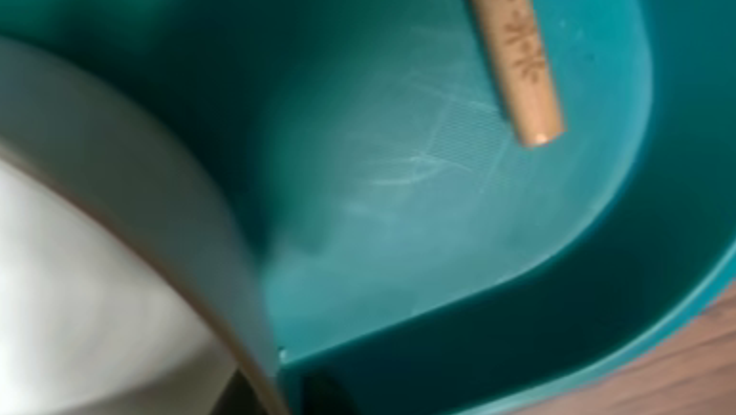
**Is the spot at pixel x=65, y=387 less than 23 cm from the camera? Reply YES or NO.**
YES.

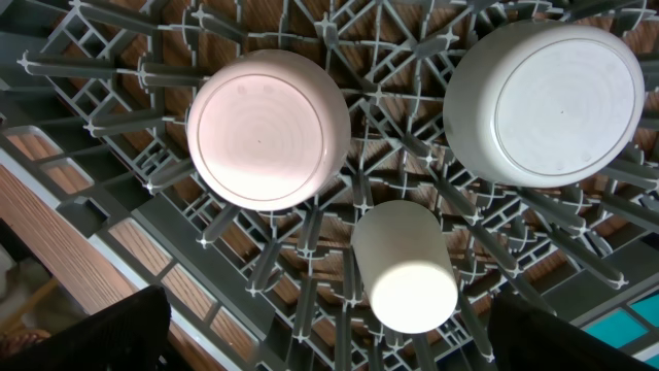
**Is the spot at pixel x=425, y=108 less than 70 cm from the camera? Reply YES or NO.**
YES.

